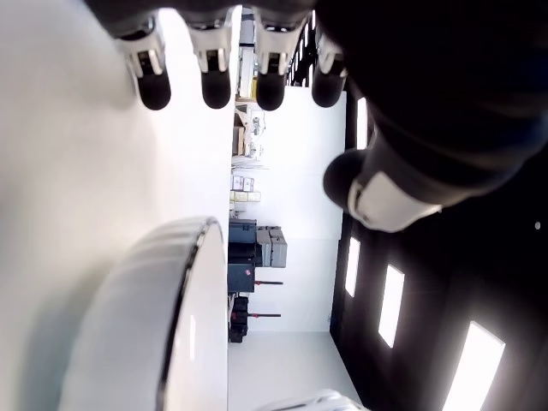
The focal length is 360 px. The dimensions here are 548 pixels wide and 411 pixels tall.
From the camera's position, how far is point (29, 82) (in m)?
0.056

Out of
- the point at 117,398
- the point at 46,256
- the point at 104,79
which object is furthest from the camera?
the point at 104,79

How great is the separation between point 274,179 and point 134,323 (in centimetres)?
351.7

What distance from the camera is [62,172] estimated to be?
77 millimetres

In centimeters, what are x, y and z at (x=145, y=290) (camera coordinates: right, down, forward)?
(-2.5, 1.6, 6.5)

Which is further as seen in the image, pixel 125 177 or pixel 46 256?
pixel 125 177

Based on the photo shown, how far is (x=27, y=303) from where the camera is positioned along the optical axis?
6.0 cm

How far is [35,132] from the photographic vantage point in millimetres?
62

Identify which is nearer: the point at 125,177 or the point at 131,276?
the point at 131,276

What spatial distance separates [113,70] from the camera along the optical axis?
0.103 m

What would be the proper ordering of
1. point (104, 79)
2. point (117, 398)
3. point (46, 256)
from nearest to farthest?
point (117, 398) < point (46, 256) < point (104, 79)

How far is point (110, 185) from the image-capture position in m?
0.112

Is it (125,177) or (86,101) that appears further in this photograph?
(125,177)

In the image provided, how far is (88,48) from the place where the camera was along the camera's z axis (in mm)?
81

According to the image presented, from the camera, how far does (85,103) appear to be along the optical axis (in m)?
0.085

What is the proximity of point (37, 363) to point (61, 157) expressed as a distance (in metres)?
0.051

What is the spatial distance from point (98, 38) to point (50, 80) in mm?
30

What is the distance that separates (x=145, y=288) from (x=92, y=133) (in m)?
0.055

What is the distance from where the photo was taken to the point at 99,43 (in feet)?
0.286

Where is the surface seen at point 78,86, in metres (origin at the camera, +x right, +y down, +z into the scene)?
(-0.051, -0.032, 0.079)

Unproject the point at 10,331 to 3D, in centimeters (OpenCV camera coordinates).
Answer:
(-5.3, 2.5, 5.2)

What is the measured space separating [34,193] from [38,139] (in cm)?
1.2

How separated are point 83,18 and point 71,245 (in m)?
0.062
